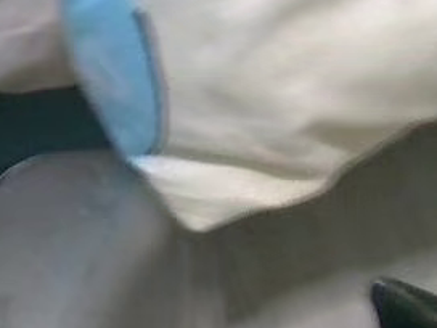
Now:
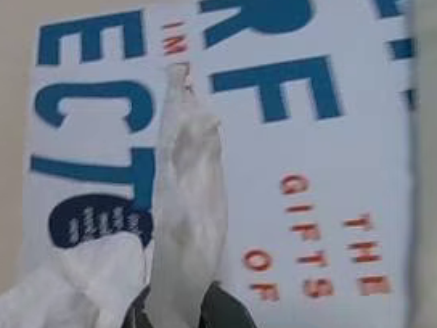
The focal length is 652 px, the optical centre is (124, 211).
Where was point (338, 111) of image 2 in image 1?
out of view
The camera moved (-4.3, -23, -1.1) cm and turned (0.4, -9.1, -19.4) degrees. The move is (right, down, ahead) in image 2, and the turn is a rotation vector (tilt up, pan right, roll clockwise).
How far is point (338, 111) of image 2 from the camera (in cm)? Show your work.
In image 1: out of view, so can't triangulate
Depth ≈ 18.9 cm
